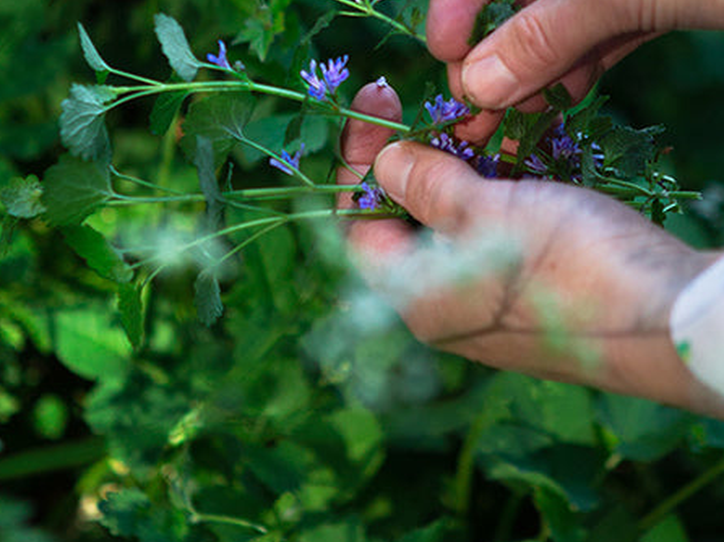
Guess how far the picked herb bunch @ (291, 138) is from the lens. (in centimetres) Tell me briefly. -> About 60.4 centimetres.
